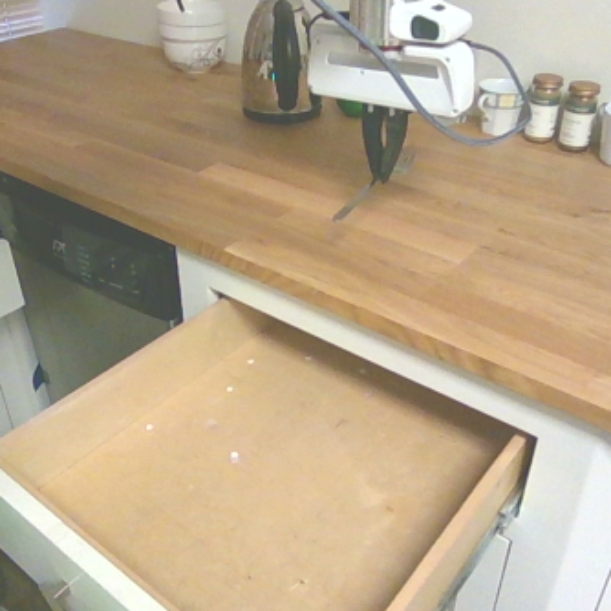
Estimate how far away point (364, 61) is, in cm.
80.1
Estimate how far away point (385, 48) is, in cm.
76.5
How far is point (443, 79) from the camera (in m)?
0.751
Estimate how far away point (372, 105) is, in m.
0.825
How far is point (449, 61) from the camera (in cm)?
73.2
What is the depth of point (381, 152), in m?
0.854
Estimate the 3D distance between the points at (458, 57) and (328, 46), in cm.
16.1
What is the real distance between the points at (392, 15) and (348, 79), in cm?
10.5
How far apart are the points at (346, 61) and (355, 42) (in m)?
0.026
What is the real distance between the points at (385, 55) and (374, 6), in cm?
6.3
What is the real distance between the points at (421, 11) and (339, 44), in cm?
11.3
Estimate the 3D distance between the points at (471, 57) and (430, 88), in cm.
5.1
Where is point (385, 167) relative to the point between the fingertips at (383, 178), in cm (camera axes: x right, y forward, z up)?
-0.1, -2.1, 1.0
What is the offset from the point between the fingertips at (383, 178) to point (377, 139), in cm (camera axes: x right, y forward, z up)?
-1.1, -3.2, 4.1
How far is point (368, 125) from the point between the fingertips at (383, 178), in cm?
7.0
